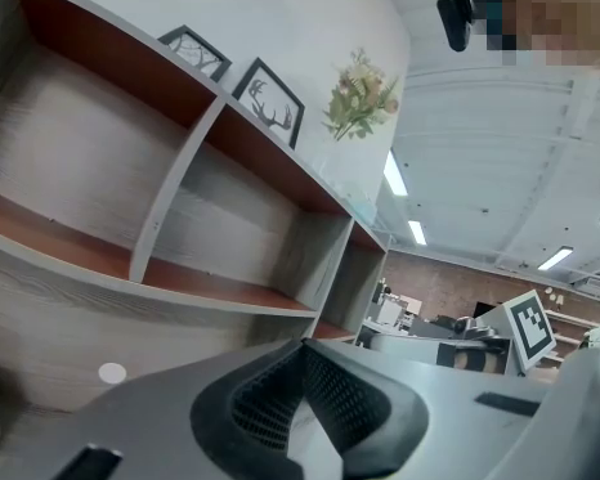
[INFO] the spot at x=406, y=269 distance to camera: 4.507 metres
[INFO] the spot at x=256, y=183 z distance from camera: 0.377 metres
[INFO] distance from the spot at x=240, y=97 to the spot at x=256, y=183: 0.162 metres
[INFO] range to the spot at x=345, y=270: 0.646 metres
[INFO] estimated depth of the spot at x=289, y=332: 0.397 metres
